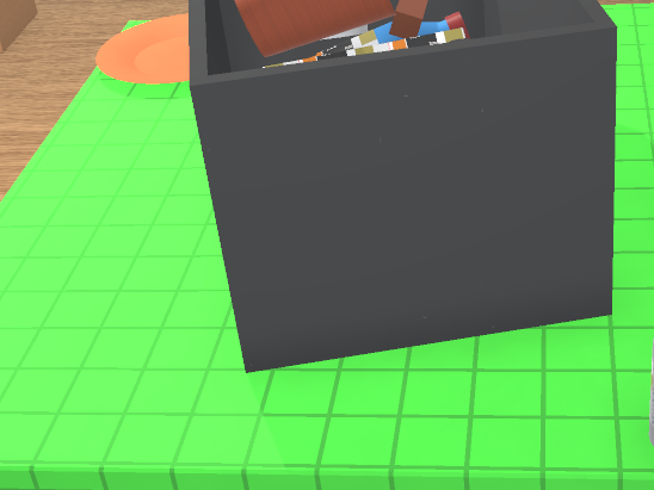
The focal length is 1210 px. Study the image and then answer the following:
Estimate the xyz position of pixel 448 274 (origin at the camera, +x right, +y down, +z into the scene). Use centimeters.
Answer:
(8.1, 2.0, 81.1)

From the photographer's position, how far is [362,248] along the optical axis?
0.793 meters

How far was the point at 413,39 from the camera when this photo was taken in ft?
3.110

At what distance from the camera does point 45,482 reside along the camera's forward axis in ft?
2.594

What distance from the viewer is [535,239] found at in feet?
2.633

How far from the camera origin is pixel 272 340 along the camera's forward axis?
0.826m

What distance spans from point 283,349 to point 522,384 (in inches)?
6.46

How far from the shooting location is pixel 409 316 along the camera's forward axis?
0.827m

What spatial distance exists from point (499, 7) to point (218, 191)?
38.6cm

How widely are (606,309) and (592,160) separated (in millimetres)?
124

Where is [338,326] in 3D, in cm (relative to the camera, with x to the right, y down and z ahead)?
(0.8, 5.5, 82.5)

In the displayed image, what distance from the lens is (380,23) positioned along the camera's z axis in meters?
1.104

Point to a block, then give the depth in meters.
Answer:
(408,14), 0.967 meters

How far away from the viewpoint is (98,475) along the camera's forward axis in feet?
2.558
